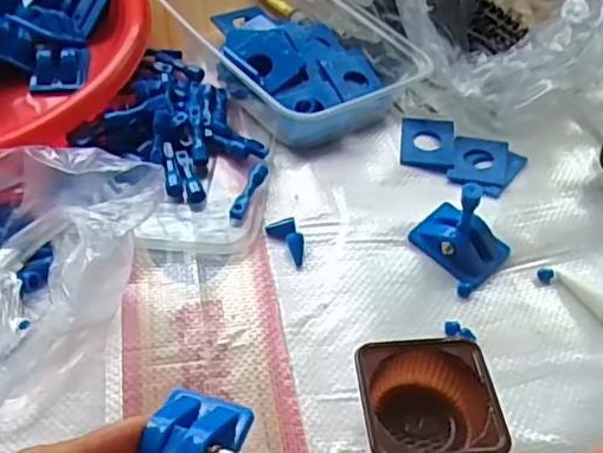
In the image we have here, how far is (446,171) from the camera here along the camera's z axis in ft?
1.329

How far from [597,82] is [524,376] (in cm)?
20.5

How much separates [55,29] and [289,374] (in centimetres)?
29.1

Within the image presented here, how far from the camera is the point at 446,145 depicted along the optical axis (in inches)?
16.51

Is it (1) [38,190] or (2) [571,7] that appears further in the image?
(2) [571,7]

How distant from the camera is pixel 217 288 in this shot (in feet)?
1.108

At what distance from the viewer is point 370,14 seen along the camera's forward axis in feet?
1.497

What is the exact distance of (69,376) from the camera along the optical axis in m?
0.300

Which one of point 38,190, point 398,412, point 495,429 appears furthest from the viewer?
point 38,190

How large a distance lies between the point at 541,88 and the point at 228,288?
0.207m

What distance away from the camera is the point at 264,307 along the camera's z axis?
0.332 m

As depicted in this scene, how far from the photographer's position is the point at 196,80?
1.456 ft

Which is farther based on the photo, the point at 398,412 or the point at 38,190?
the point at 38,190

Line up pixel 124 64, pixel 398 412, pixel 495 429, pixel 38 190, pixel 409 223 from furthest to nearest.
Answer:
pixel 124 64 > pixel 409 223 > pixel 38 190 > pixel 398 412 > pixel 495 429

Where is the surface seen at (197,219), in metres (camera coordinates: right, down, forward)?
(-0.056, -0.004, 0.369)

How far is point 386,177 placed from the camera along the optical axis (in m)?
0.402

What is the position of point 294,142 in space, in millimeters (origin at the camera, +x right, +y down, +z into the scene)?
(-4, -50, 412)

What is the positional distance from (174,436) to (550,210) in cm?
25.3

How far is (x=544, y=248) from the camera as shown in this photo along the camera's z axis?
369mm

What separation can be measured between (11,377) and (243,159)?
7.66 inches

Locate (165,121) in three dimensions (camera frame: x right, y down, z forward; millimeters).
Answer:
(-79, -61, 395)

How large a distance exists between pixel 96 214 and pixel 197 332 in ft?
0.240

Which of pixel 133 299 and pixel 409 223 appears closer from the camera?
pixel 133 299
